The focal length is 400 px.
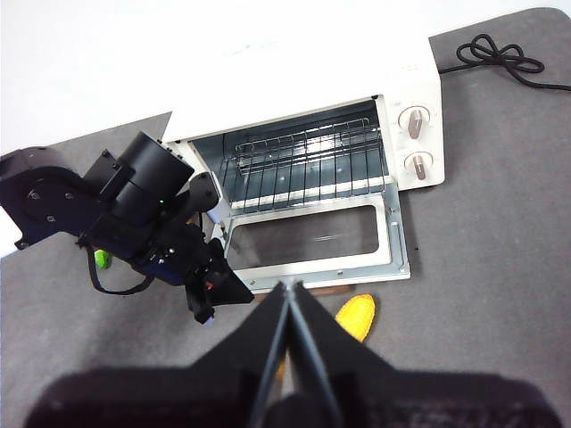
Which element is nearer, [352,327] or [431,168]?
[352,327]

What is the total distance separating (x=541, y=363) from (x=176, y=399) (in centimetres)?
48.2

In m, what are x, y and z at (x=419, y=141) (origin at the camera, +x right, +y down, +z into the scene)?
(0.162, -0.091, 0.515)

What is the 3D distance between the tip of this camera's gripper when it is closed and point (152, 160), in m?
0.272

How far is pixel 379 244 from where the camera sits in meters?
0.527

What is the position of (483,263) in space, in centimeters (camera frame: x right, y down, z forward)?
(24.1, 6.4, 51.2)

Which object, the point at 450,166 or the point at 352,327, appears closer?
the point at 352,327

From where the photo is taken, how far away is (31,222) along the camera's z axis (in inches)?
12.86

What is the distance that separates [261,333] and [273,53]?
56.4 centimetres

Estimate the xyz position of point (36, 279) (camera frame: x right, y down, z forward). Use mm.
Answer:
(-471, 123, 742)

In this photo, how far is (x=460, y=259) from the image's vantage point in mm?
524

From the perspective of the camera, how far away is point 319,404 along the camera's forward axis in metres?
0.082

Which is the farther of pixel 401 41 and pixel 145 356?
pixel 145 356

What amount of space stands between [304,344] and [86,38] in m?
0.965

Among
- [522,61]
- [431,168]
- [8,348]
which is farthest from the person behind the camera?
[522,61]

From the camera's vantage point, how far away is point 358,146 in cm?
65.5

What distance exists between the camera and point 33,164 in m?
0.316

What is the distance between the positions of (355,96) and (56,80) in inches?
30.96

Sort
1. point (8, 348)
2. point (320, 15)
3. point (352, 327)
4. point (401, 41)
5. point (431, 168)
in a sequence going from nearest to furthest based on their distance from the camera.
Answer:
point (352, 327)
point (401, 41)
point (431, 168)
point (8, 348)
point (320, 15)

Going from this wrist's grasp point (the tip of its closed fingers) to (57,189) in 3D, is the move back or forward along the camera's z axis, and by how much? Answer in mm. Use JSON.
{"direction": "forward", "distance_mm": 190}

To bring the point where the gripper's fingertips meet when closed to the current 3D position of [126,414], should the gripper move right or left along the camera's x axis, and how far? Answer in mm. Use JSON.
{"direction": "left", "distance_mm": 21}

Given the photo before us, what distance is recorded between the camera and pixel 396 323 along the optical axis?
497 mm

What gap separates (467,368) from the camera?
44.2cm

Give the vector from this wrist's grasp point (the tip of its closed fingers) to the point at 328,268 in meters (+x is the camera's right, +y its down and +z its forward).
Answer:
(0.048, 0.049, 0.399)

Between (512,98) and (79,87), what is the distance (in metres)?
0.911

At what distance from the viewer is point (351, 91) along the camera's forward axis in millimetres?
475

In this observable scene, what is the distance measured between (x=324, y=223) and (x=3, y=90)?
851 millimetres
